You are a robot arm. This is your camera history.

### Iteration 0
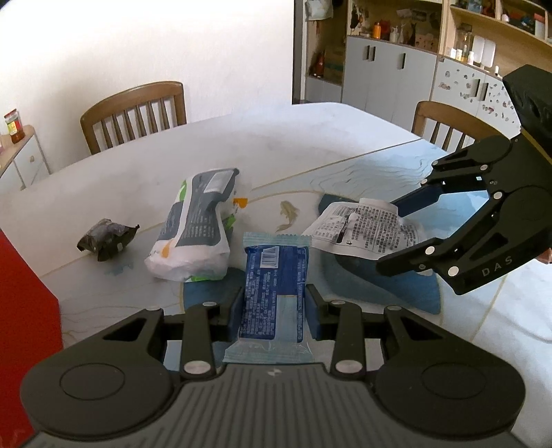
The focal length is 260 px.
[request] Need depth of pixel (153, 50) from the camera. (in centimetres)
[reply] 77.9 cm
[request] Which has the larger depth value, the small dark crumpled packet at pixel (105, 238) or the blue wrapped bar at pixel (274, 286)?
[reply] the small dark crumpled packet
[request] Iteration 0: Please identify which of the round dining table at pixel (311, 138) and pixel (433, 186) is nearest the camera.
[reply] pixel (433, 186)

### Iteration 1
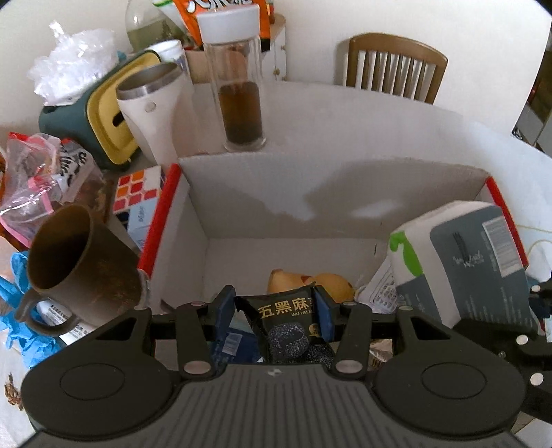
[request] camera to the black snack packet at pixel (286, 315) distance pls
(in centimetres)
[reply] 12.9 cm
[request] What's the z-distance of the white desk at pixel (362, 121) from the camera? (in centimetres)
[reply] 39.1 cm
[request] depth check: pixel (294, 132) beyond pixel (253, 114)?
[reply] yes
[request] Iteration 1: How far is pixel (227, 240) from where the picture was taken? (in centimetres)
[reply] 26.8 cm
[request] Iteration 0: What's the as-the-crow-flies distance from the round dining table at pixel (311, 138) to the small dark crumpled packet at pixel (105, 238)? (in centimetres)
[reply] 36.6 cm
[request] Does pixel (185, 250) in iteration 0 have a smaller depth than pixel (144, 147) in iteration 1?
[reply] yes
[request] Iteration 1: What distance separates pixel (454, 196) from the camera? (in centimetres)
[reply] 19.0 cm
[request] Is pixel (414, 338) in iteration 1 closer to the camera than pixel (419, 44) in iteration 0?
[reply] yes
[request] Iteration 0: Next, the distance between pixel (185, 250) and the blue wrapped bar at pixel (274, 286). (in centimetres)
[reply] 7.8 cm
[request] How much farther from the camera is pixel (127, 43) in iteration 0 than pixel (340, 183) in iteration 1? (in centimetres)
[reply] 49.6 cm
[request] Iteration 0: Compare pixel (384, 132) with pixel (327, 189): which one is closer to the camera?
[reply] pixel (327, 189)
